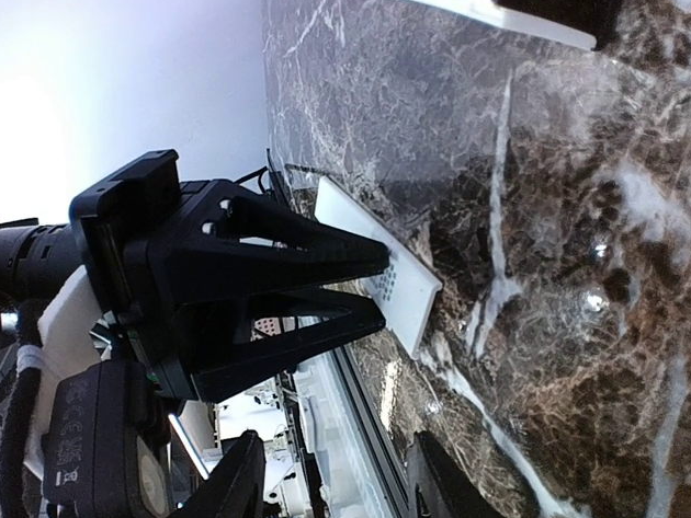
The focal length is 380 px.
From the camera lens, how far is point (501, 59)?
0.220ft

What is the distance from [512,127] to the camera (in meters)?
0.07

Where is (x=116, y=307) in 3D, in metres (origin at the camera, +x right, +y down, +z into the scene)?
(-0.077, 0.016, 0.110)

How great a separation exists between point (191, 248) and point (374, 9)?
0.357 ft

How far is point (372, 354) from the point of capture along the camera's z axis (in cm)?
19.8

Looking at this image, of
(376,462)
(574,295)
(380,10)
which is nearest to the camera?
(574,295)

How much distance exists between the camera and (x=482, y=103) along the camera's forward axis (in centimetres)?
7.7

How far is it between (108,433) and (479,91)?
0.366 feet

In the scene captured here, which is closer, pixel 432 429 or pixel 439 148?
pixel 439 148

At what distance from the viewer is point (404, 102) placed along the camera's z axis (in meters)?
0.12

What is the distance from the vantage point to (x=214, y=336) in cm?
14.0

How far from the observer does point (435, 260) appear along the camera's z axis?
114 millimetres

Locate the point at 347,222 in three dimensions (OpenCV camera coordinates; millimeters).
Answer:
(1, -19, 200)

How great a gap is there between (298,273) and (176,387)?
0.07m

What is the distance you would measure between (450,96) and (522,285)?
5.1 centimetres

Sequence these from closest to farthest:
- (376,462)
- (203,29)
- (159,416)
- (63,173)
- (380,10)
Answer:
(159,416)
(380,10)
(376,462)
(203,29)
(63,173)

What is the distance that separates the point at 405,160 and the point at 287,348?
7.9cm

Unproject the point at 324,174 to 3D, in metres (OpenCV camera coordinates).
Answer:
(-0.014, -0.056, 0.246)

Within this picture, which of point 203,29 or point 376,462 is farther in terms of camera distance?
point 203,29

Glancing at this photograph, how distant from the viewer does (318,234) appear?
0.14 metres

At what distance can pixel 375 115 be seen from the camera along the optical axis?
141 mm

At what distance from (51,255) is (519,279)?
0.531 ft

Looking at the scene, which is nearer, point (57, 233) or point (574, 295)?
point (574, 295)
